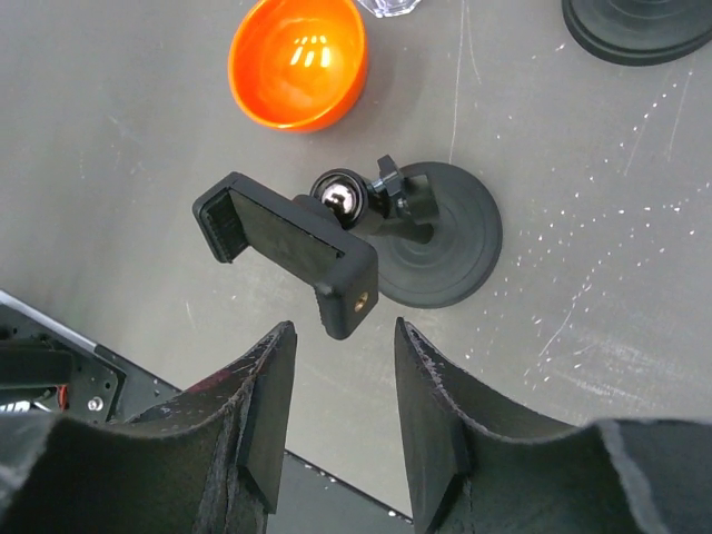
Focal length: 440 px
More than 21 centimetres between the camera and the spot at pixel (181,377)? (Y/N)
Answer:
Y.
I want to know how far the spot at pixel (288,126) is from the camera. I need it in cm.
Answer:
Approx. 32.1 centimetres.
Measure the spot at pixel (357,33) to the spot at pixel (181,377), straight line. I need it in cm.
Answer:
Approx. 33.2 centimetres.
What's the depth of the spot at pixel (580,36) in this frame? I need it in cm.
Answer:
Approx. 31.0 centimetres.
